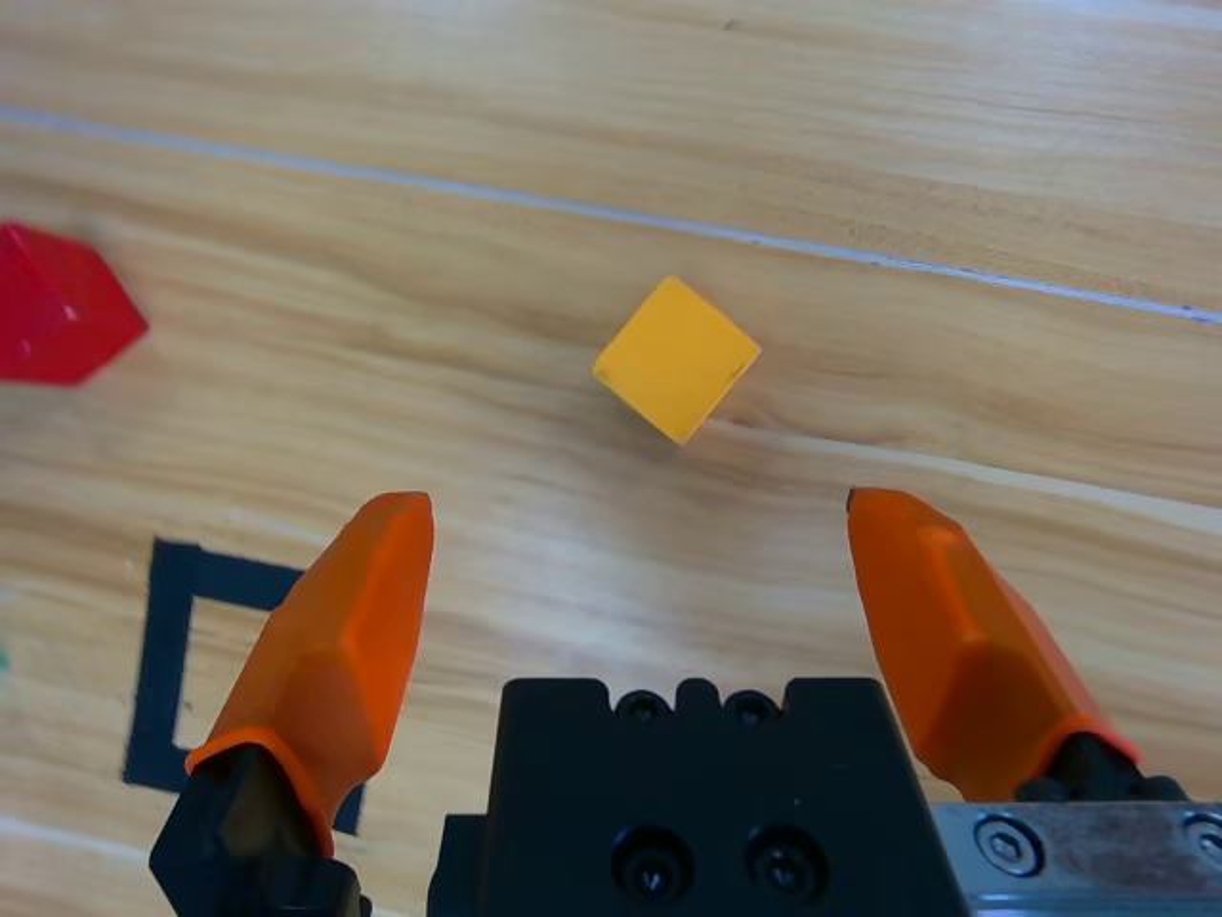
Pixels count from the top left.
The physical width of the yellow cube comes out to 3.8 cm.
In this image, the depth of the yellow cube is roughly 23.6 cm.
